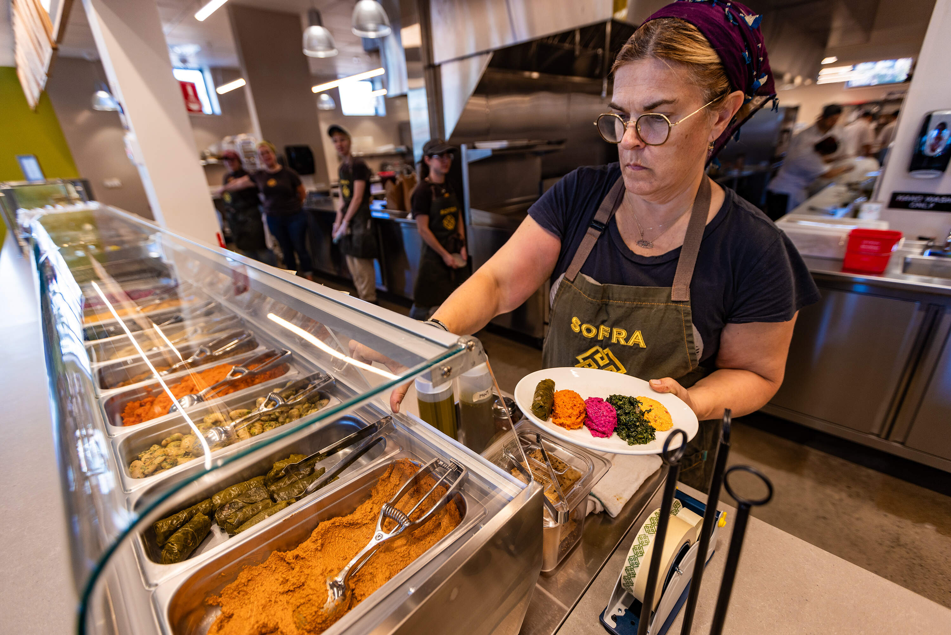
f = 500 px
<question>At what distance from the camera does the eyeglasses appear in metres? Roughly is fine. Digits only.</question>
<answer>0.69</answer>
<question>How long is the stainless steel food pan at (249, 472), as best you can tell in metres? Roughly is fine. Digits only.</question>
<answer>0.35</answer>
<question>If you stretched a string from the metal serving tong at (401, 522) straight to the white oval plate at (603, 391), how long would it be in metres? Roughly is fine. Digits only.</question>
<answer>0.33</answer>
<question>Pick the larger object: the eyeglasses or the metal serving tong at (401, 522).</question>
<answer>metal serving tong</answer>
